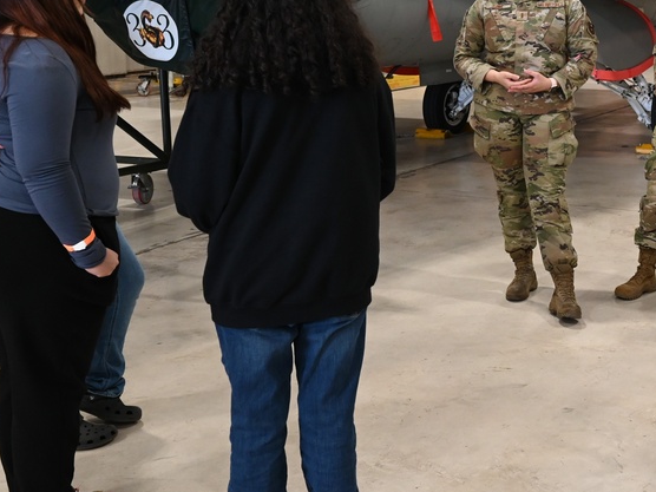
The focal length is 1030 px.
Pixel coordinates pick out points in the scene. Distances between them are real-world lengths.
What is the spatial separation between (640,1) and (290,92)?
9.32 metres

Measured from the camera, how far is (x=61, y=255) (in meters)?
2.79

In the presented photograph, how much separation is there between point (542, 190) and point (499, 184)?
0.98ft

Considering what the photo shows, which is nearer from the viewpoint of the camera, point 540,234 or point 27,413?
point 27,413

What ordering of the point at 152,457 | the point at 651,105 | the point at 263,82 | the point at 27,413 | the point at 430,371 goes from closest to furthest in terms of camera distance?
the point at 263,82
the point at 27,413
the point at 152,457
the point at 430,371
the point at 651,105

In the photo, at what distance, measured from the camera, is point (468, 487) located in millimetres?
3374

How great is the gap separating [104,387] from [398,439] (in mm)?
1122

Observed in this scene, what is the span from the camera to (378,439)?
3771 millimetres

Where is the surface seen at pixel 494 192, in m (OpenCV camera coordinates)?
(1.36, -0.43, 8.27)

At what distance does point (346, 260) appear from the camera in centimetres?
250

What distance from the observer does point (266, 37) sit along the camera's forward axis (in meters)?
2.36

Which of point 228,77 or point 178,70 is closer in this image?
point 228,77

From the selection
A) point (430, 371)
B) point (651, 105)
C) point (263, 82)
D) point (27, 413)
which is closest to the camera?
point (263, 82)

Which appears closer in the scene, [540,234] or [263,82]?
[263,82]

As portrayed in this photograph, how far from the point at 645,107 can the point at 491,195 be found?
2.72 m

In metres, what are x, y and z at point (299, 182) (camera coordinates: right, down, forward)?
(-0.07, -0.15, 2.44)

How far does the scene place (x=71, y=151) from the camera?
283 cm

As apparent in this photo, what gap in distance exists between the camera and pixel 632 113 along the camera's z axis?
13.0 metres

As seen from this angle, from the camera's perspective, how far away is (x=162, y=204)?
27.2ft

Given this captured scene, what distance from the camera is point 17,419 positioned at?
2.92 metres

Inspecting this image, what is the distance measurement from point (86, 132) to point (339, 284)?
2.82ft

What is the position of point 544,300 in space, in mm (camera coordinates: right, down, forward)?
(1155, 290, 5421)

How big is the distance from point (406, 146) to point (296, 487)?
300 inches
